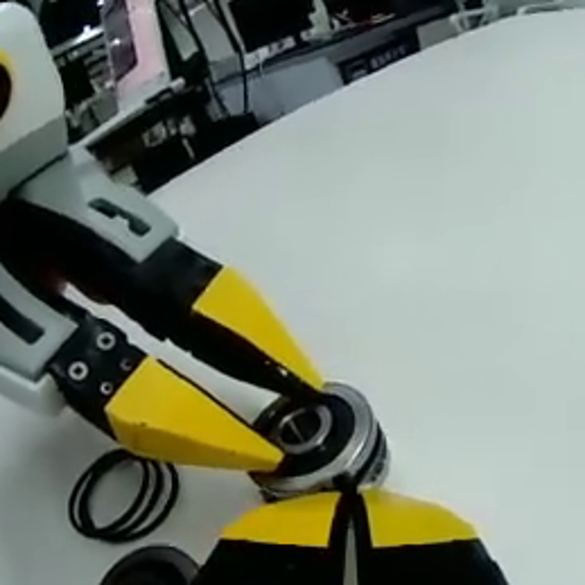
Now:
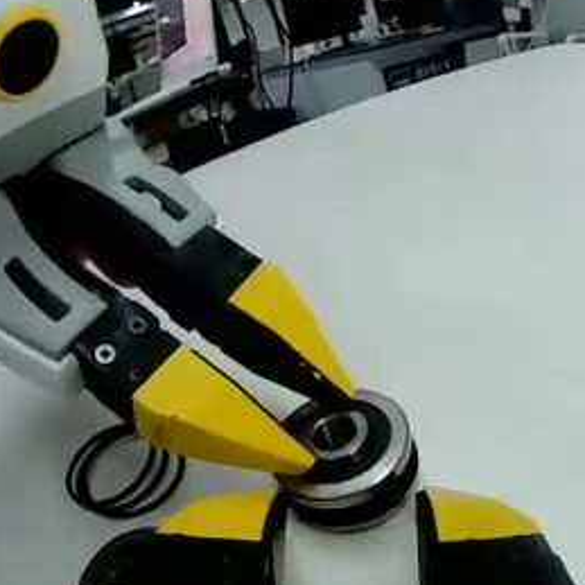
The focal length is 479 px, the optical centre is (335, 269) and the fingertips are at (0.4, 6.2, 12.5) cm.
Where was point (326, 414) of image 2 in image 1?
[293, 409]
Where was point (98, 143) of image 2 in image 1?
[62, 170]
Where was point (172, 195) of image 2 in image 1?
[135, 212]
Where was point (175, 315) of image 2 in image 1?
[149, 327]
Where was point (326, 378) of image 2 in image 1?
[292, 374]
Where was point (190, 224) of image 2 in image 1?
[153, 238]
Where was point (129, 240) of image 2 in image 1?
[97, 260]
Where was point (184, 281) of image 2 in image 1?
[149, 293]
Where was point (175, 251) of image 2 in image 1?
[138, 266]
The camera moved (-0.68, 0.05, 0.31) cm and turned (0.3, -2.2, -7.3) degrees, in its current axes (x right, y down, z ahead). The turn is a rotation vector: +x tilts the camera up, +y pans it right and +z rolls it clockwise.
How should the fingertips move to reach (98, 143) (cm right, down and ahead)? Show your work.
Same point in image 1: (62, 170)
Lens distortion: too large to triangulate
Estimated depth ≈ 15.0 cm
Right of the camera ≈ -8.4 cm
Down from the camera ≈ -4.4 cm
Offset = (right, down, depth) - fingertips = (-8.4, -4.4, 15.0) - (0.4, 6.2, 12.5) = (-8.8, -10.6, 2.5) cm
Would the fingertips close on that exact spot? no
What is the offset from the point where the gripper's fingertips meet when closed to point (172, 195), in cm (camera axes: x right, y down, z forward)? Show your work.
Same point in image 1: (135, 212)
Lens distortion: too large to triangulate
Estimated depth ≈ 15.5 cm
Right of the camera ≈ -5.5 cm
Down from the camera ≈ -2.5 cm
Offset = (right, down, depth) - fingertips = (-5.5, -2.5, 15.5) - (0.4, 6.2, 12.5) = (-5.9, -8.7, 3.0) cm
Would the fingertips close on that exact spot? no
